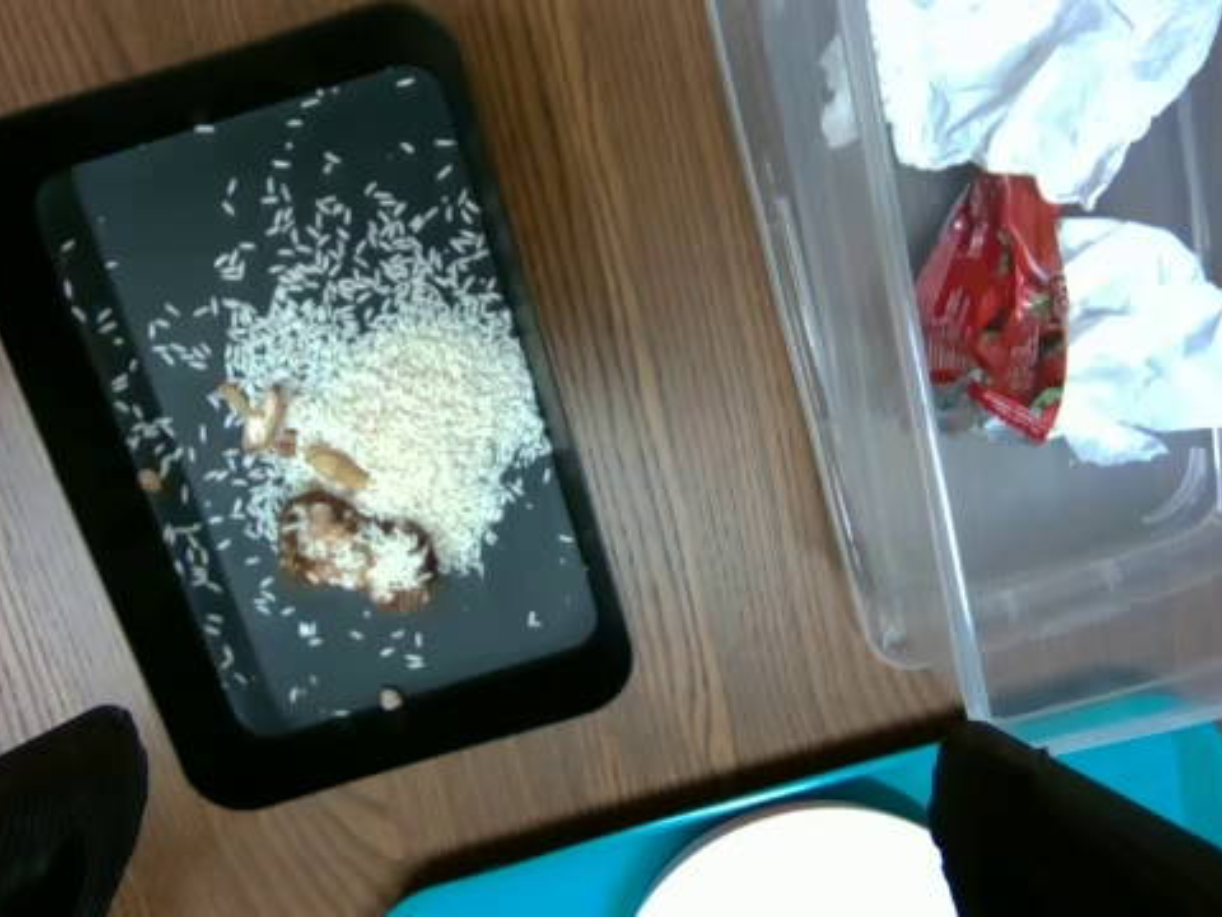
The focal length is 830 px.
1. The black tray, length end to end? (in mm)
280 mm
2. Estimate the black tray's real width, not how big it looks in the image. (in mm)
189 mm
3. Depth estimate for the black tray, please. (in mm)
315 mm
